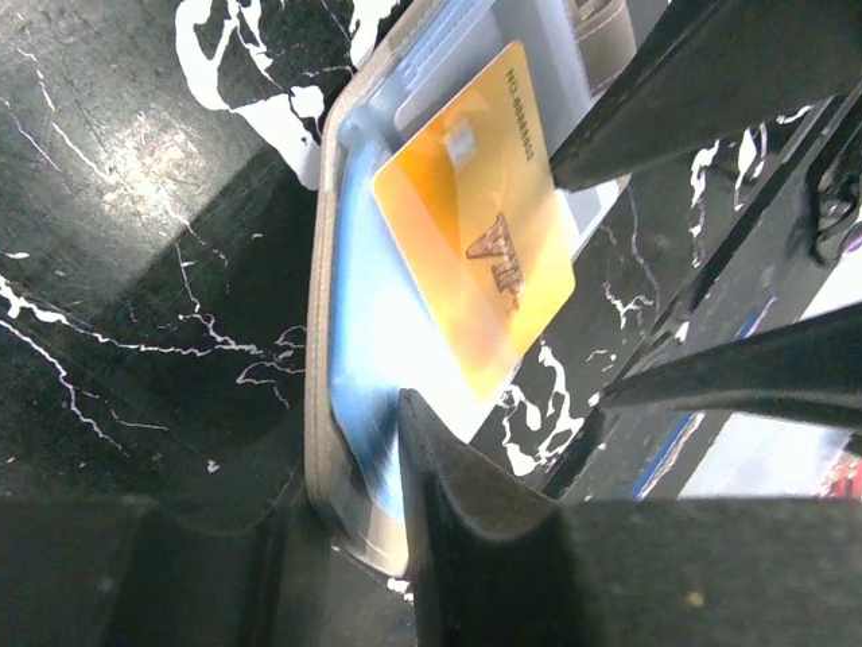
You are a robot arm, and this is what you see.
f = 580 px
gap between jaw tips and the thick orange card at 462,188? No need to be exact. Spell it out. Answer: Six centimetres
